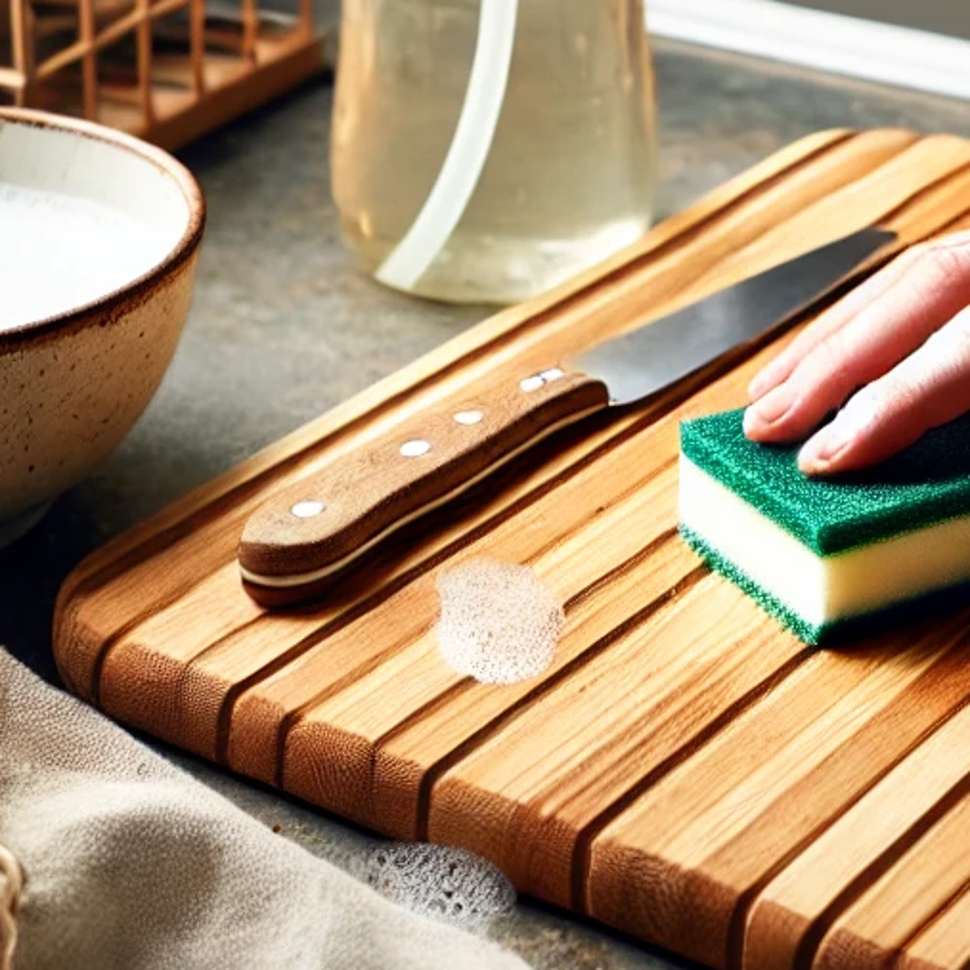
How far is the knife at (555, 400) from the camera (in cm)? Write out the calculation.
Edge pixels: (242, 581), (880, 227)
Real size across the view ≈ 22.7 cm
Apparent size = √((880 - 242)² + (581 - 227)²) = 730 px
Focal length ≈ 2770 px
Distance from the camera = focal length · real size / apparent size = 2770 · 22.7 / 730 = 86.1 cm
